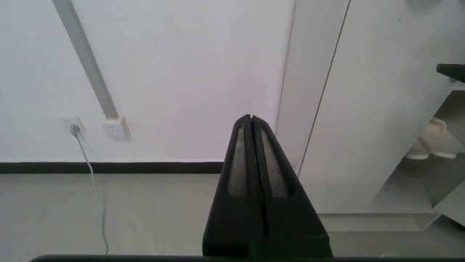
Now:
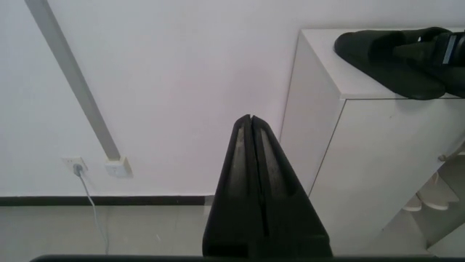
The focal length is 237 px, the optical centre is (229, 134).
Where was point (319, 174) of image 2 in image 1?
[319, 93]
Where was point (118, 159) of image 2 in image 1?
[116, 117]
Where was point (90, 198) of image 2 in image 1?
[89, 164]
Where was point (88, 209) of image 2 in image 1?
[86, 178]
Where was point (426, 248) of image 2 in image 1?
[432, 206]
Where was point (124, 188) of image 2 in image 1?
[122, 154]
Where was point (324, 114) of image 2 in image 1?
[323, 22]
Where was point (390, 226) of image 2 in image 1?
[395, 188]
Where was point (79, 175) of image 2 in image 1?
[76, 135]
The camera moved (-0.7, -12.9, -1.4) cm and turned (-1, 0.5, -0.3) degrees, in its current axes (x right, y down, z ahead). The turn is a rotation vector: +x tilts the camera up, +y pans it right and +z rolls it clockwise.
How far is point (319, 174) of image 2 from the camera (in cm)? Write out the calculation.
In image 1: (319, 93)
Lens distortion: small
Corrected for the turn = (319, 93) rotated by (1, -0.5, 0.3) degrees = (317, 89)
Parallax in y = 89 - 174 = -85 px
Pixels from centre = 89 - 134 = -45 px
Depth = (focal length * move down - pixels from centre * move ahead) / parallax = (237 * (-12.9) - (-45) * (-1.4)) / (-85) = (-3057.3 - 63) / (-85) = -3120.3 / (-85) = 36.7 cm
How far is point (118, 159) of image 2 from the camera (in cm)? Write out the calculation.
In image 1: (116, 117)
Lens distortion: small
Corrected for the turn = (116, 117) rotated by (1, -0.5, 0.3) degrees = (113, 112)
Parallax in y = 112 - 159 = -47 px
Pixels from centre = 112 - 134 = -22 px
Depth = (focal length * move down - pixels from centre * move ahead) / parallax = (237 * (-12.9) - (-22) * (-1.4)) / (-47) = (-3057.3 - 30.8) / (-47) = -3088.1 / (-47) = 65.7 cm
